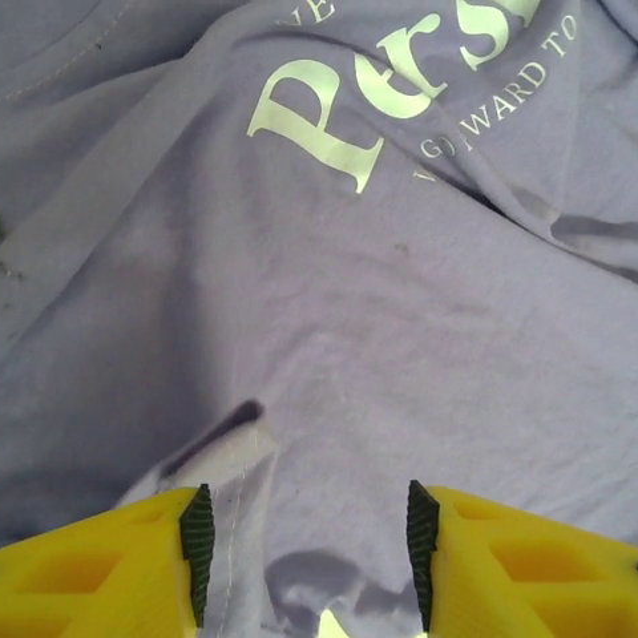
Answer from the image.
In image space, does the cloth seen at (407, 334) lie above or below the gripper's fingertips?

above

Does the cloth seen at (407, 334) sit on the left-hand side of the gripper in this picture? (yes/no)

no

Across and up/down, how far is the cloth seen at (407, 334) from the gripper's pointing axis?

1.5 inches to the right; 0.9 inches down

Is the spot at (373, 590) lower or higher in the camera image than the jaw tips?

lower

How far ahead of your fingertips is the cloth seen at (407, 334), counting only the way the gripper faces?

~4.4 inches

